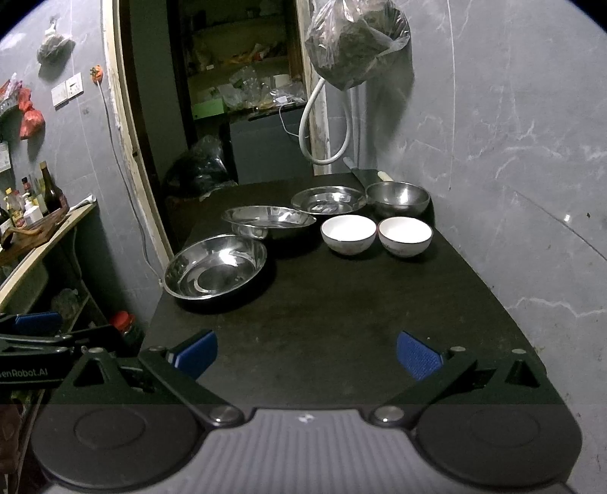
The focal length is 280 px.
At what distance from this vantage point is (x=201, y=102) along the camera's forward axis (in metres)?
1.78

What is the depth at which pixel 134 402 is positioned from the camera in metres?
0.05

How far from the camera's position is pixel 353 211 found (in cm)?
50.5

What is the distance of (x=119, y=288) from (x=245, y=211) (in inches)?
41.82

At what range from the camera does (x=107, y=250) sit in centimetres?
103.8

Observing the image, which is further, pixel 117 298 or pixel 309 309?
pixel 117 298

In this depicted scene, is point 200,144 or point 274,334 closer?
point 274,334

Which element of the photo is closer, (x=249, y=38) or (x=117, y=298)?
(x=117, y=298)

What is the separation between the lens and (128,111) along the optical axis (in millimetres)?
785

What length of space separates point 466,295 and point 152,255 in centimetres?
118.6

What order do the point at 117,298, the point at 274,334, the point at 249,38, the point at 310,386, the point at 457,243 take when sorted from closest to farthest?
the point at 310,386 < the point at 274,334 < the point at 457,243 < the point at 117,298 < the point at 249,38

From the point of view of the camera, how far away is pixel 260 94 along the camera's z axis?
5.978 ft

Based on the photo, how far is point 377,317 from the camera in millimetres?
327

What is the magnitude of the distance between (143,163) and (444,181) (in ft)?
3.50

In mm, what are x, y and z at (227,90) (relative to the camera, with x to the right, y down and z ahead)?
(-610, -1315, 1771)

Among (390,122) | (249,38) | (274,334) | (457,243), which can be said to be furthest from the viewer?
(249,38)

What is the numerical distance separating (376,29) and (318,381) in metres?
0.57

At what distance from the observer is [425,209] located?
51.9 cm

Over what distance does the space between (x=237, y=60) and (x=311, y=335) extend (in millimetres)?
2132

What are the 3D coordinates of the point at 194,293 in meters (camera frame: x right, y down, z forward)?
(-0.161, 0.042, 0.375)

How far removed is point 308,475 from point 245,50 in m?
2.30

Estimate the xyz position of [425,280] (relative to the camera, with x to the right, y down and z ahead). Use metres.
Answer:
(0.165, 0.023, 0.371)

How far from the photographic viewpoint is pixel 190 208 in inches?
72.39
